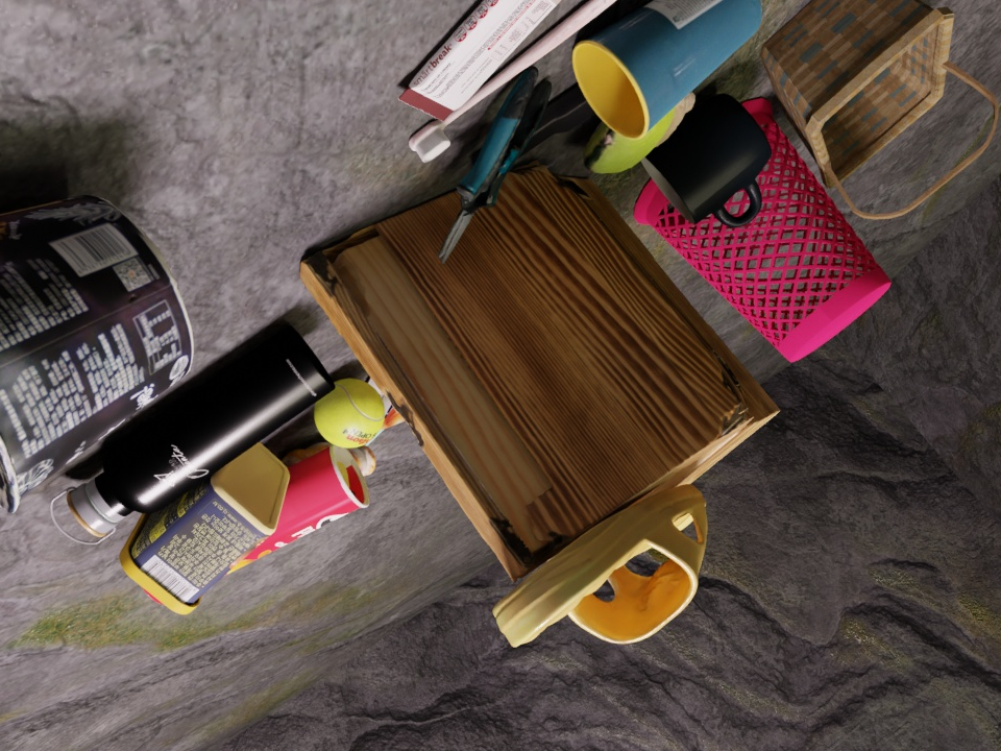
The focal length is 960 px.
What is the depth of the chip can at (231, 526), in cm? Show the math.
Edge pixels: (138, 586), (367, 449)
Physical span across the view ~ 25.7 cm
Span in the image = sqrt((367 - 138)**2 + (586 - 449)**2) = 267 px
Depth = focal length * physical span / span in the image = 960 * 25.7 / 267 = 92.4 cm
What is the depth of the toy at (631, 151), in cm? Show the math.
Edge pixels: (587, 144), (692, 108)
Physical span across the view ~ 9.1 cm
Span in the image = sqrt((692 - 587)**2 + (144 - 108)**2) = 111 px
Depth = focal length * physical span / span in the image = 960 * 9.1 / 111 = 78.7 cm
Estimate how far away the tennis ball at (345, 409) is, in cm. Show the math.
Edge pixels: (313, 413), (387, 413)
Physical span across the view ~ 6.9 cm
Span in the image = 387 - 313 = 74 px
Depth = focal length * physical span / span in the image = 960 * 6.9 / 74 = 89.5 cm
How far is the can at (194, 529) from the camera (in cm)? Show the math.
Edge pixels: (142, 587), (277, 457)
Physical span across the view ~ 15.9 cm
Span in the image = sqrt((277 - 142)**2 + (587 - 457)**2) = 187 px
Depth = focal length * physical span / span in the image = 960 * 15.9 / 187 = 81.6 cm
